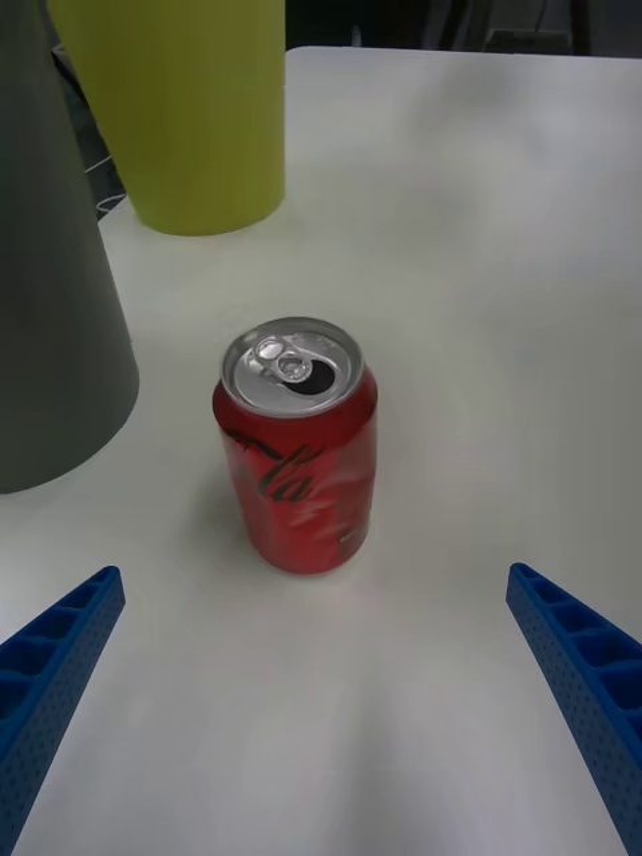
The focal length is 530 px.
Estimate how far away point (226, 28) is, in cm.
38.2
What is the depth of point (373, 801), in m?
0.214
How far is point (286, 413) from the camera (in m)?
0.190
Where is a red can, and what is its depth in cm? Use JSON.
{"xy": [297, 423], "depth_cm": 19.0}
